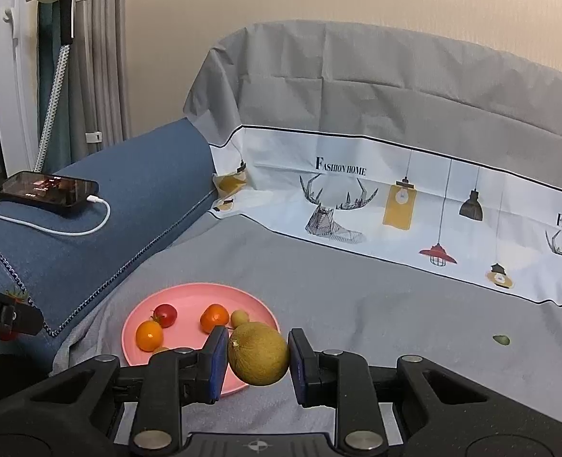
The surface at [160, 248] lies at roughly 609 millimetres from the camera.
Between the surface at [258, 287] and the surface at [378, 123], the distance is 446 millimetres.
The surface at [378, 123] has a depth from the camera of 743 millimetres.
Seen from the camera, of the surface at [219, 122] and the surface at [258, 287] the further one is the surface at [219, 122].
